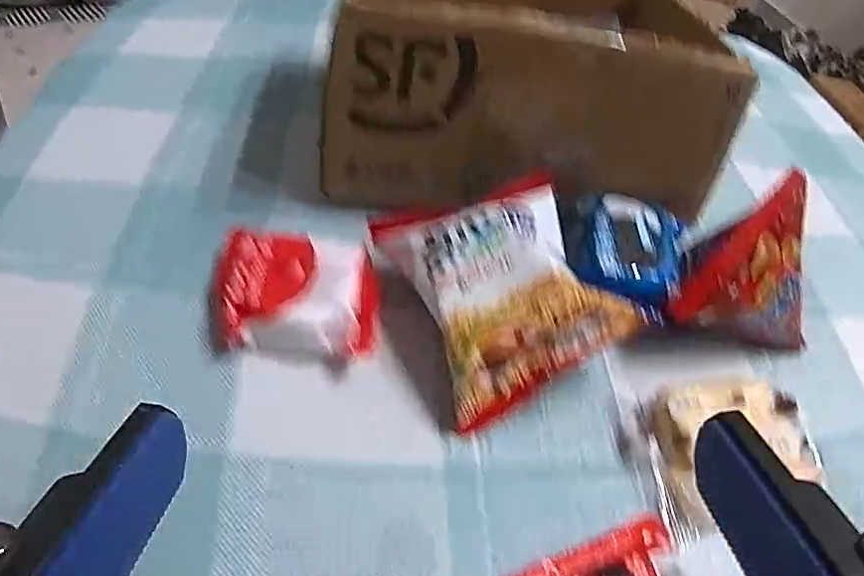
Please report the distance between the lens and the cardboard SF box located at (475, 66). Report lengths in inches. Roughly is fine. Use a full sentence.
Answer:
The cardboard SF box located at (475, 66) lies at roughly 11 in from the camera.
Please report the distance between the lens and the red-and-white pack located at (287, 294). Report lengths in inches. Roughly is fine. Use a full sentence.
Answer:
The red-and-white pack located at (287, 294) lies at roughly 10 in from the camera.
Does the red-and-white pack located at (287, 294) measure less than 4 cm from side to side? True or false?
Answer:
false
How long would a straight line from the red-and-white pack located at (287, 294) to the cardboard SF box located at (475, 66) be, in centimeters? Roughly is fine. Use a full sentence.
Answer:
The real-world distance between the red-and-white pack located at (287, 294) and the cardboard SF box located at (475, 66) is approximately 14 cm.
